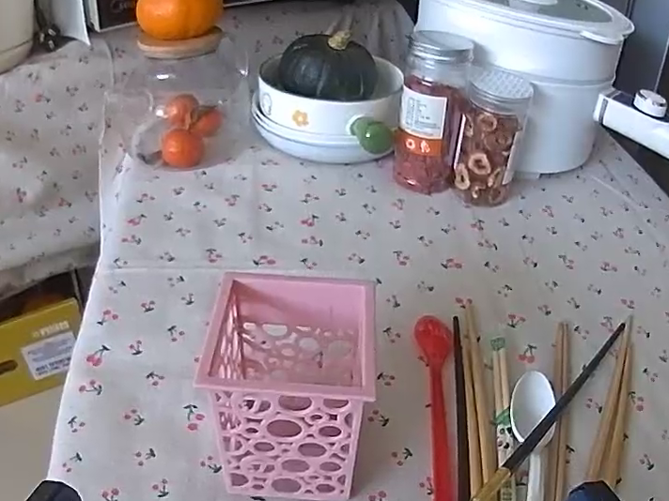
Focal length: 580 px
Prompt: What is the distance between the red spoon at pixel 435,342 and the white electric pot at pixel 560,37, measured point to point?
Response: About 30.8 centimeters

Prompt: longest dimension the pink basket at pixel 288,351
Response: About 11.8 centimeters

Prompt: Please report the distance between the lens and the pink basket at pixel 288,351.
Response: About 32.3 centimeters

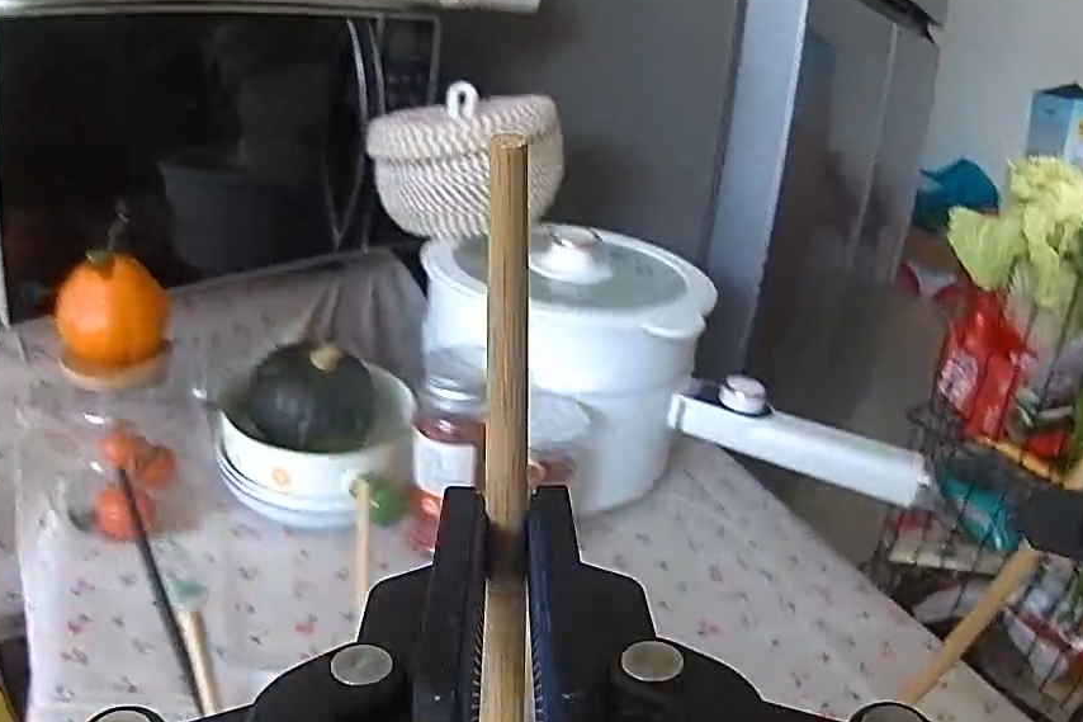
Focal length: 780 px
Prompt: What is the distance between the microwave at pixel 197,127 and the squash at pixel 310,396, measured point to point?
Response: About 25.3 centimeters

Prompt: Please report the distance between the lens and the microwave at pixel 197,127.
Response: About 60.9 centimeters

